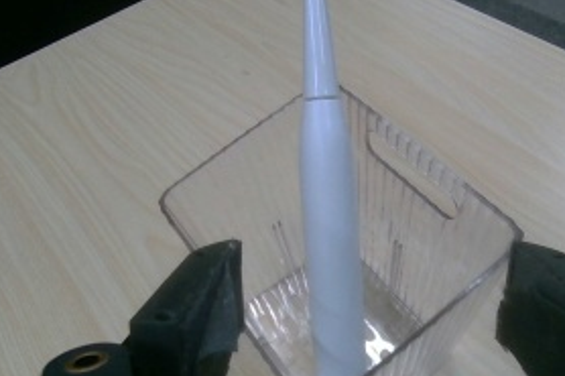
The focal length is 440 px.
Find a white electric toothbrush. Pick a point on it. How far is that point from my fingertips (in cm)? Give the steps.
Where the fingertips would meet: pixel (367, 265), depth ≈ 11.2 cm
White electric toothbrush: pixel (330, 240), depth ≈ 18.5 cm
Forward = object depth - fingertip depth = 18.5 - 11.2 = 7.3 cm
Right of the fingertips ≈ -1.0 cm
Down from the fingertips ≈ -0.6 cm
Distance = √(forward² + right² + down²) = √(7.3² + (-1.0)² + (-0.6)²) = 7.4 cm
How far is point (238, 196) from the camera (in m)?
0.204
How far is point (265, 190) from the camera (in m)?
0.213
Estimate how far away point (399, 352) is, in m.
0.134
